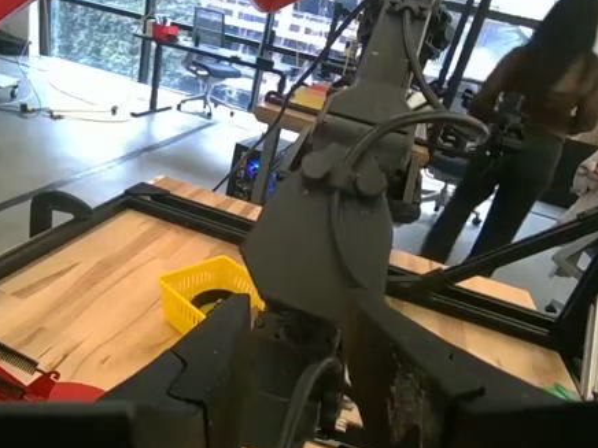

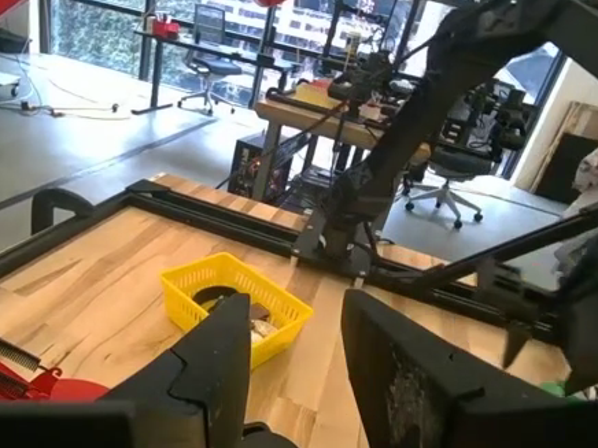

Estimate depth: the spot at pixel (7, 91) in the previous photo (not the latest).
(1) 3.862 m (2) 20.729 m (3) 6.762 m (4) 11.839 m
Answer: 1
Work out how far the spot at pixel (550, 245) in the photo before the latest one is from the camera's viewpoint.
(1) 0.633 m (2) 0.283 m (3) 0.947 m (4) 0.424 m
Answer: 1
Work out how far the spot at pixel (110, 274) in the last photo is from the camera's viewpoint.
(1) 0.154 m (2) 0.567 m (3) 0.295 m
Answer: 2
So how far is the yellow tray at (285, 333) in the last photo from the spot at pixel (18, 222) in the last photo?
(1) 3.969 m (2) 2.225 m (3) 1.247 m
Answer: 2
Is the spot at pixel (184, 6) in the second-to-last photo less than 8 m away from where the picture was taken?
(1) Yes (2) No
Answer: 1
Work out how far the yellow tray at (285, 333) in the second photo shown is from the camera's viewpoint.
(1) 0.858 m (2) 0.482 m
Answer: 2
